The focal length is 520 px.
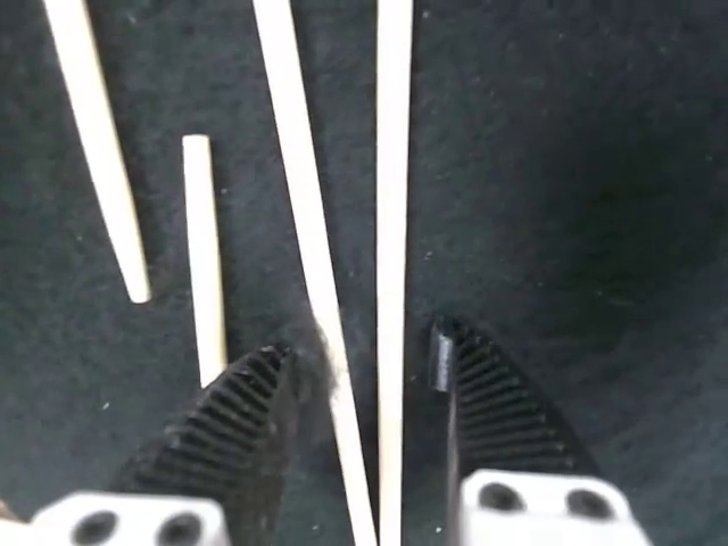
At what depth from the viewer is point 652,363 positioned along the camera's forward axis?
0.413 feet

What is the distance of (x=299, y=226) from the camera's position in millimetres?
108

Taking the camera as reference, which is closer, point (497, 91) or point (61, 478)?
point (497, 91)

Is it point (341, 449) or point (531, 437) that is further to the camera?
point (341, 449)

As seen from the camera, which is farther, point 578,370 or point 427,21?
point 578,370

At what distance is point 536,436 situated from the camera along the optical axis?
0.291ft

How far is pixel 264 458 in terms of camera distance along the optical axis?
0.093m

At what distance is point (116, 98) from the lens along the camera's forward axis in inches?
3.83

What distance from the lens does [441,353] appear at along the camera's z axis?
11.2cm

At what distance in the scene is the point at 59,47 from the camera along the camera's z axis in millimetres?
91

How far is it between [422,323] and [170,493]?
0.205 ft

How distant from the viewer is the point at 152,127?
9.9cm

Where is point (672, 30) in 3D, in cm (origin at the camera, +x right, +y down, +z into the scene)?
(5.8, -4.4, 9.6)

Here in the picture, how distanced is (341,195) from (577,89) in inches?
1.96

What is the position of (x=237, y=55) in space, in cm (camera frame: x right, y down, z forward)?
(-2.2, -3.8, 9.5)

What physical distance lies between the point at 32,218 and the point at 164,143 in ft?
0.107

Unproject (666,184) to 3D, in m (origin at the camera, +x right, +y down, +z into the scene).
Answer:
(0.064, -0.017, 0.108)

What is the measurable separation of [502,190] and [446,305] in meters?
0.028

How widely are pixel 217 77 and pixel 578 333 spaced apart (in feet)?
0.316

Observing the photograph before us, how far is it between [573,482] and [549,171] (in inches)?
2.33

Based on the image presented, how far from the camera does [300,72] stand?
0.096m
